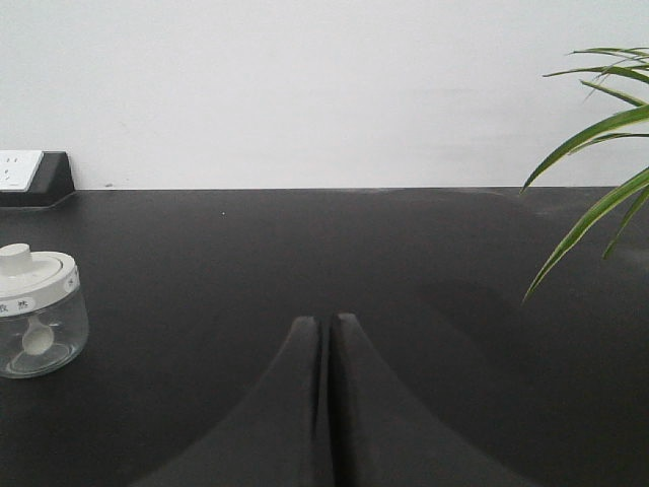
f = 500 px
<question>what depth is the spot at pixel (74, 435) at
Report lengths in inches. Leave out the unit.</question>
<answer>13.6</answer>
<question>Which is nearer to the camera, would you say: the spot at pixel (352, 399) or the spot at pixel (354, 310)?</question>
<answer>spot at pixel (352, 399)</answer>
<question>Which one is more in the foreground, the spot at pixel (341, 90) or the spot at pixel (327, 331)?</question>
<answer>spot at pixel (327, 331)</answer>
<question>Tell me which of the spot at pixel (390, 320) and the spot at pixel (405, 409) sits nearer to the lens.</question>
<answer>spot at pixel (405, 409)</answer>
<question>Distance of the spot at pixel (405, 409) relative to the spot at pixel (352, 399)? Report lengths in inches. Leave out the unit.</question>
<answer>0.3</answer>
